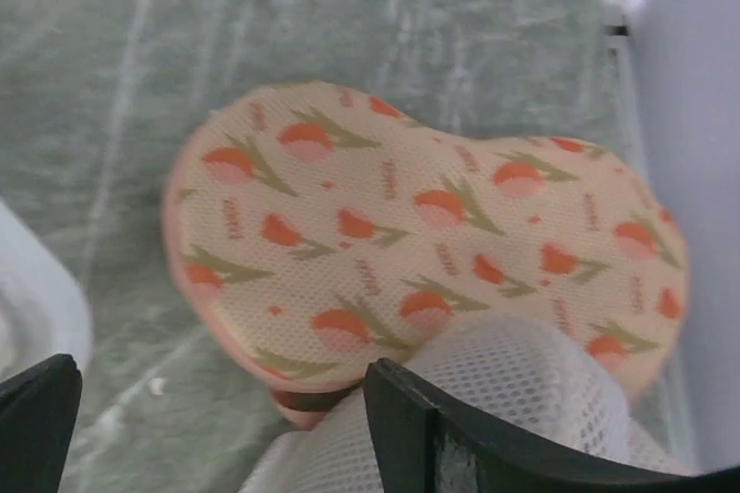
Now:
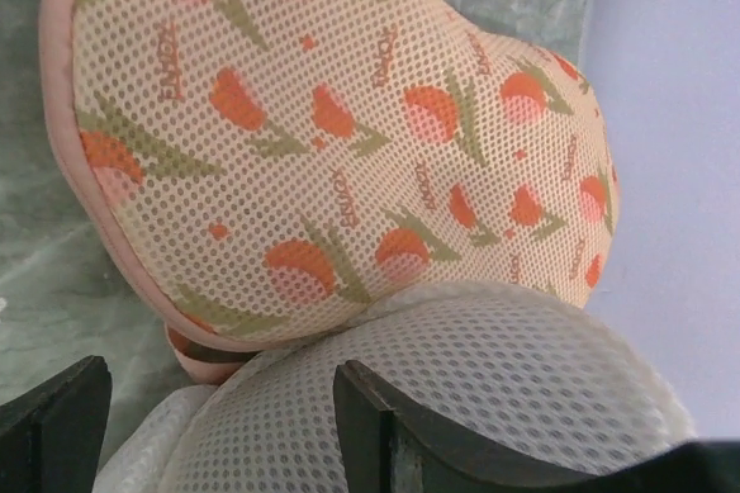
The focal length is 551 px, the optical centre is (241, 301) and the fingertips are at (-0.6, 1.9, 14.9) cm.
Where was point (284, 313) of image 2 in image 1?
[333, 360]
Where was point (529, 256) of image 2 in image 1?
[573, 298]
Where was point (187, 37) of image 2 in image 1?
[242, 202]
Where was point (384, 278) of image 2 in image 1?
[413, 328]
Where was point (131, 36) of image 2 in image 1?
[208, 210]
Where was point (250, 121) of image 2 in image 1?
[290, 240]
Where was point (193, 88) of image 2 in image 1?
[248, 229]
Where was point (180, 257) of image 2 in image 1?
[252, 330]
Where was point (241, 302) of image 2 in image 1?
[299, 355]
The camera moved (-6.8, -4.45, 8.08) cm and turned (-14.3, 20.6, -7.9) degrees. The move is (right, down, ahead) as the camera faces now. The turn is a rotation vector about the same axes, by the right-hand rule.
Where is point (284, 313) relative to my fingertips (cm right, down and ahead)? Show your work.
Same point in image 1: (333, 360)
Lens distortion: small
Without the rotation = (333, 360) rotated by (14.3, -20.6, 7.9) degrees = (133, 219)
Disparity in x = 133 - 284 = -151 px
Pixels from centre = 133 - 241 = -108 px
Depth = (focal length × move right - pixels from centre × move ahead) / disparity = (551 × (-6.8) - (-108) × 8.08) / (-151) = (-3746.8 - (-872.64)) / (-151) = -2874.16 / (-151) = 19.0 cm
Right of the camera = (x - centre x) × depth / focal length = (284 - 241) × 19.0 / 551 = 1.5 cm
Down from the camera = (y - centre y) × depth / focal length = (313 - 301) × 19.0 / 551 = 0.4 cm
From the fingertips = (right, down, depth) - fingertips = (1.5, 0.4, 19.0) - (-0.6, 1.9, 14.9) = (2.1, -1.5, 4.1) cm
If I closed now, would that point be between the fingertips? no
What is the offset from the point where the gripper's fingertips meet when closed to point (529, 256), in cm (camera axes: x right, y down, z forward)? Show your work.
Same point in image 1: (573, 298)
Lens distortion: small
Without the rotation = (573, 298) rotated by (14.3, -20.6, 7.9) degrees = (353, 195)
Disparity in x = 353 - 529 = -176 px
Pixels from centre = 353 - 241 = 112 px
Depth = (focal length × move right - pixels from centre × move ahead) / disparity = (551 × (-6.8) - 112 × 8.08) / (-176) = (-3746.8 - 904.96) / (-176) = -4651.76 / (-176) = 26.4 cm
Right of the camera = (x - centre x) × depth / focal length = (529 - 241) × 26.4 / 551 = 13.8 cm
Down from the camera = (y - centre y) × depth / focal length = (256 - 301) × 26.4 / 551 = -2.2 cm
From the fingertips = (right, down, depth) - fingertips = (13.8, -2.2, 26.4) - (-0.6, 1.9, 14.9) = (14.4, -4.1, 11.5) cm
If I closed now, would that point be between the fingertips? no
